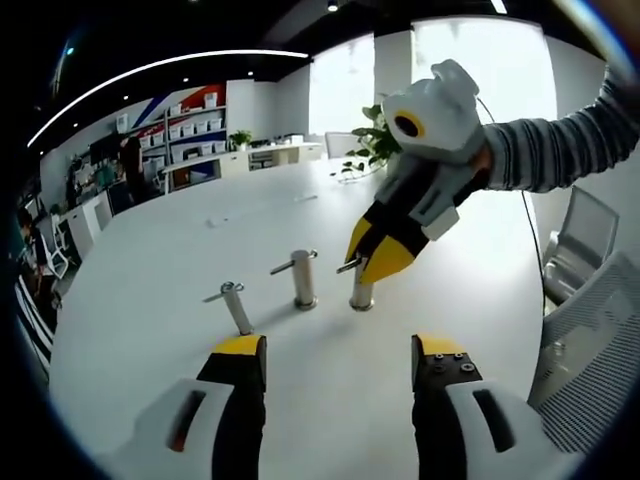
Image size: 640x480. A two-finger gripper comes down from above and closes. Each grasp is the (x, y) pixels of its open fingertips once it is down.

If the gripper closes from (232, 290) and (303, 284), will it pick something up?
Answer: No

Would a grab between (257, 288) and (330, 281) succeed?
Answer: Yes

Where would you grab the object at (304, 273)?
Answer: [[252, 296], [328, 270]]

